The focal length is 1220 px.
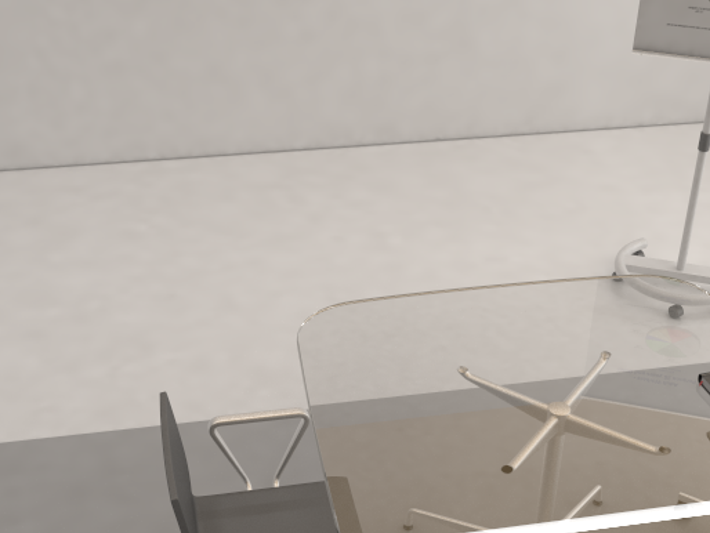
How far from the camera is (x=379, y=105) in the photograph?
6.20 meters

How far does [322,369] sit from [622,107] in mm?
3569

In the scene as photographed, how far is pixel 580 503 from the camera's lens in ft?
9.83

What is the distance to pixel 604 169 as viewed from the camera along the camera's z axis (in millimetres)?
6132

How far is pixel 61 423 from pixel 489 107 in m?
2.97

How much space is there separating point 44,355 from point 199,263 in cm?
87

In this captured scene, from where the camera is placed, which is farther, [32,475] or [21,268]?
[21,268]

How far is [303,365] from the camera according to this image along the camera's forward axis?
11.4 feet

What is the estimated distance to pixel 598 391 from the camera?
3.38 meters

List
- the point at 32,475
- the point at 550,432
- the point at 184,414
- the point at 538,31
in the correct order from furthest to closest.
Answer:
the point at 538,31, the point at 184,414, the point at 32,475, the point at 550,432

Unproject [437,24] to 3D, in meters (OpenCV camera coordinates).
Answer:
(0.40, -1.19, 6.04)

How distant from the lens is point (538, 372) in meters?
3.46

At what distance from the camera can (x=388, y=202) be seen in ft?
19.0

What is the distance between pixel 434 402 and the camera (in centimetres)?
333

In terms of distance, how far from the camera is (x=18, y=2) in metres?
5.59

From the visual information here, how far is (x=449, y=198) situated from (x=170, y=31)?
60.2 inches

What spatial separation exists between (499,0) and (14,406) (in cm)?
309

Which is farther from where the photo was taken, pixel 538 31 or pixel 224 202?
pixel 538 31

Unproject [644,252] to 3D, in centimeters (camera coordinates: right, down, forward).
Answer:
(129, -6, 545)

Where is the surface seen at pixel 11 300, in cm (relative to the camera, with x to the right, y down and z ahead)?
(-140, 14, 503)

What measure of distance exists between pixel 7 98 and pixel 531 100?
8.54 feet

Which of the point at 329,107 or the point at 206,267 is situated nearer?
the point at 206,267

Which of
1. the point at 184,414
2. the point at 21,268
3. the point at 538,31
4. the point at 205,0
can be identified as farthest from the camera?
the point at 538,31
